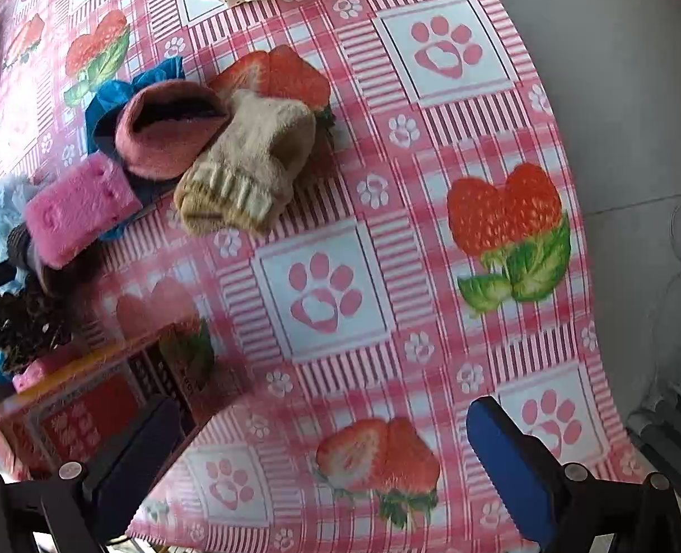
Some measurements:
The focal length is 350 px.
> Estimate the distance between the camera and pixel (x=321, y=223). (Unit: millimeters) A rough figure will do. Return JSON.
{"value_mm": 201}
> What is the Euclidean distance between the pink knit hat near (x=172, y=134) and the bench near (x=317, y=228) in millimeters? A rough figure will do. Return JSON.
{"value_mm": 99}
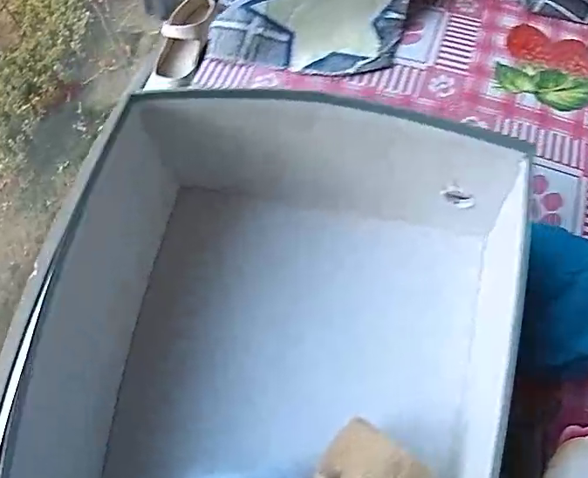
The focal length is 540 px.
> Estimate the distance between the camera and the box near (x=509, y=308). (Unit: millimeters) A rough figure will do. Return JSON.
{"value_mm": 208}
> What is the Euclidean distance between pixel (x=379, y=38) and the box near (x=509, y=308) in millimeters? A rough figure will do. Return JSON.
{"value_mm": 252}
